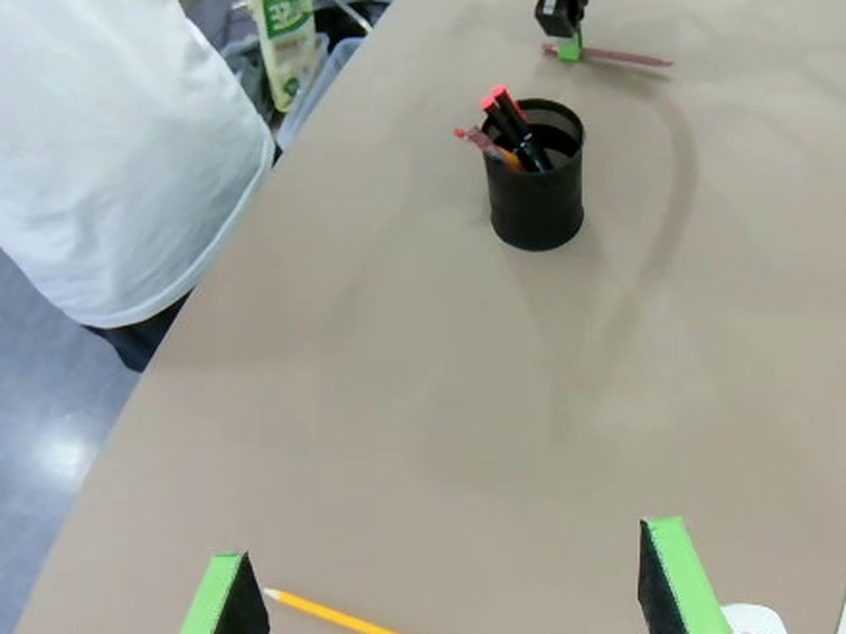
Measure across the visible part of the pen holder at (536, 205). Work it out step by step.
Actual span: about 7.3 cm
Opposite edges: (488, 174), (581, 174)
Span in pixels = 581 - 488 = 93 px
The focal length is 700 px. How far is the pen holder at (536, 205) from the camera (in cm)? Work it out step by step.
Distance from the camera = focal length * actual span / span in pixels = 700 * 7.3 / 93 = 54.9 cm
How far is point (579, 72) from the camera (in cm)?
68.8
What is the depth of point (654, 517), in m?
0.474
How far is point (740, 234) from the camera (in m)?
0.569
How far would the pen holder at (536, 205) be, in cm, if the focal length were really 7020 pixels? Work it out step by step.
Distance from the camera = focal length * actual span / span in pixels = 7020 * 7.3 / 93 = 551.0 cm
